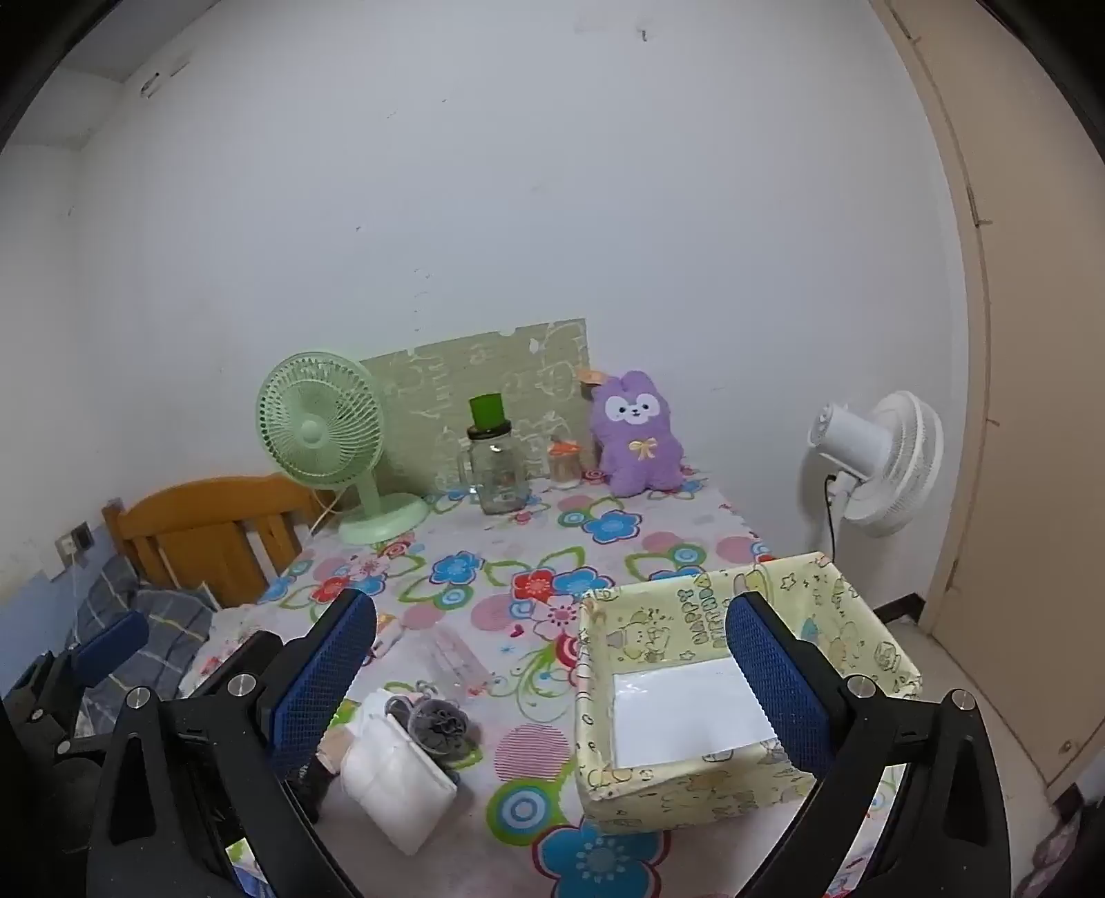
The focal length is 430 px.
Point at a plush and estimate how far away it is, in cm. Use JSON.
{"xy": [630, 419], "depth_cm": 67.2}
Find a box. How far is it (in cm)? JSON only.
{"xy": [669, 622], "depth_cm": 29.6}
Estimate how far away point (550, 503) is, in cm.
69.1
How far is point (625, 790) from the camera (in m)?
0.151
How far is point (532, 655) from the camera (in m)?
0.376
